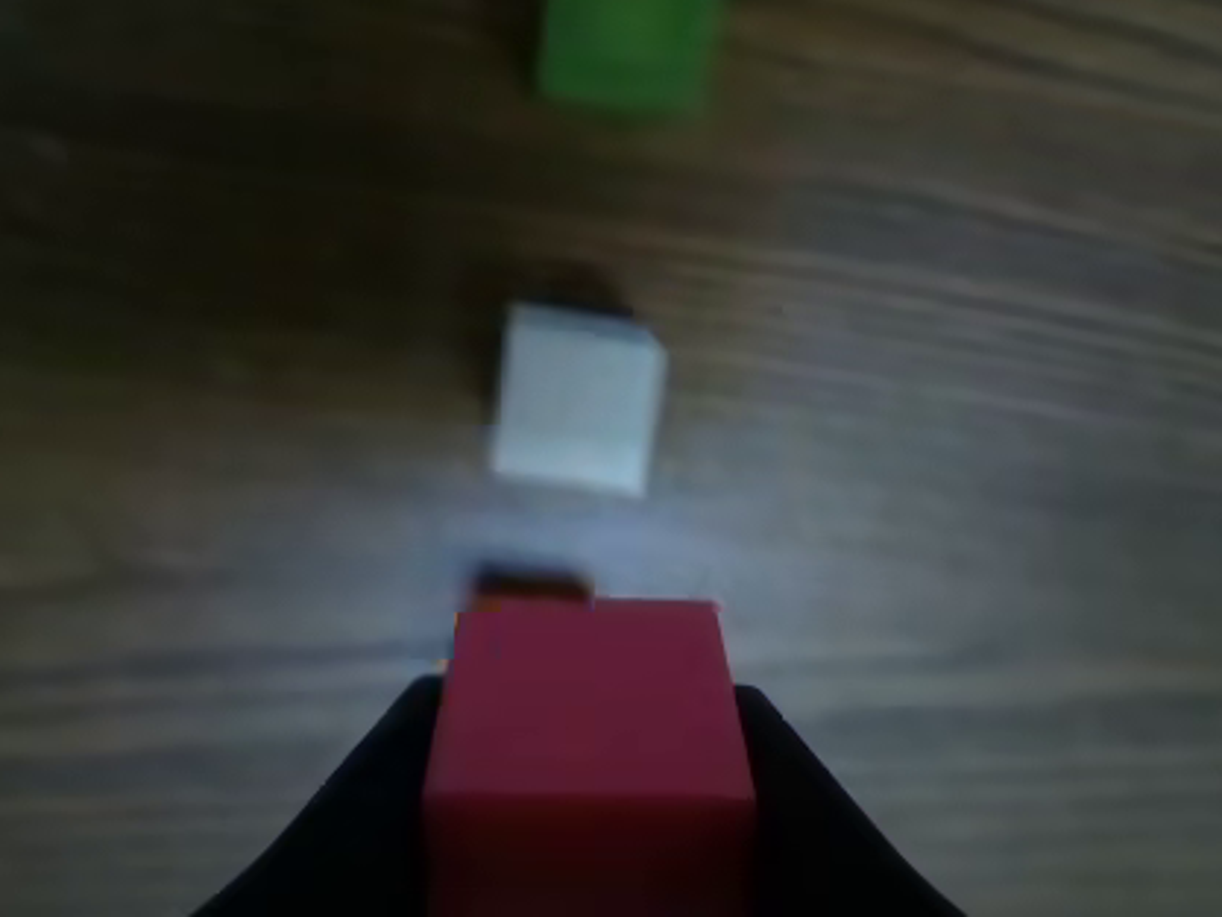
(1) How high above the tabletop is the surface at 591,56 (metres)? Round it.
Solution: 0.03
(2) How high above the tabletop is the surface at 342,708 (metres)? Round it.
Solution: 0.00
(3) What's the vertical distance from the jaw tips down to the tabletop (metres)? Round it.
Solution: 0.09
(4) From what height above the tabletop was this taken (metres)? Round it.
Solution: 0.18
